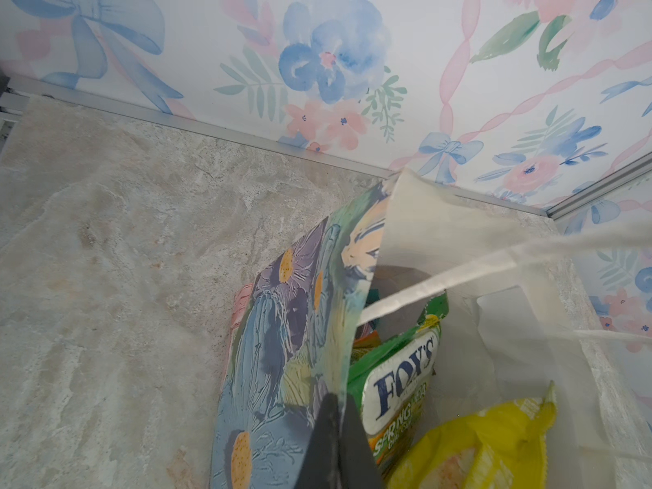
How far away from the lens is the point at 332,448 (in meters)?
0.068

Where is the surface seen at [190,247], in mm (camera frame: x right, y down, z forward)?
(-165, 4, 347)

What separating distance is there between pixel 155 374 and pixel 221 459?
4.56 inches

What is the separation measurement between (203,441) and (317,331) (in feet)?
0.816

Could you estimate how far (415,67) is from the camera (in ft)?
1.336

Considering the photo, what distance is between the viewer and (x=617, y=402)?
544 mm

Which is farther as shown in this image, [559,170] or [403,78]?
[559,170]

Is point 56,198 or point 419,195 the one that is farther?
point 56,198

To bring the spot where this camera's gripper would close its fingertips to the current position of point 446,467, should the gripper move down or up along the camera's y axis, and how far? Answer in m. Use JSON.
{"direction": "down", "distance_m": 0.057}

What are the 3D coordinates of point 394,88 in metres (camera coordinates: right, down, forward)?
(0.109, -0.230, 0.433)

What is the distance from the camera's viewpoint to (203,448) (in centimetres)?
27.0

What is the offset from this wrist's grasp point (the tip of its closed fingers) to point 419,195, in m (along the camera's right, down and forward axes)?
(0.044, -0.077, 0.046)

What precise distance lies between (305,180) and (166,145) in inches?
7.86

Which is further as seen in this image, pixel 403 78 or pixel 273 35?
pixel 403 78

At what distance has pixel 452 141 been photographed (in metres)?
0.537

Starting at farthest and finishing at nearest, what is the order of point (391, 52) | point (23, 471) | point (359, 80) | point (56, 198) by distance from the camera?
1. point (359, 80)
2. point (391, 52)
3. point (56, 198)
4. point (23, 471)

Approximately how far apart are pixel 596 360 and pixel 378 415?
2.433ft

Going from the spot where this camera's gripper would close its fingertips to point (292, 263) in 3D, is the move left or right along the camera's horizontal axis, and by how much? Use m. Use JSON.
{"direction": "left", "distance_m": 0.024}

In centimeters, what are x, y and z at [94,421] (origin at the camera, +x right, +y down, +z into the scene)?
(-20.6, 14.8, 25.2)

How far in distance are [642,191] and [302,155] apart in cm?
84.1

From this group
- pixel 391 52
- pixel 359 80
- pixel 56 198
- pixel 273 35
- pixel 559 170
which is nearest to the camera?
pixel 56 198

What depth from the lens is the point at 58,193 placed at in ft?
1.045

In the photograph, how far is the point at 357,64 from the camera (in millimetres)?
397

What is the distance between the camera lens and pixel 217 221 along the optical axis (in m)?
0.374

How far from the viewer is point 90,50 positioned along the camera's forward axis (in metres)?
0.357

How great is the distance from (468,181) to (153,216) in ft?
2.116

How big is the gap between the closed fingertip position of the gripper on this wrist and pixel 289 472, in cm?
5.2
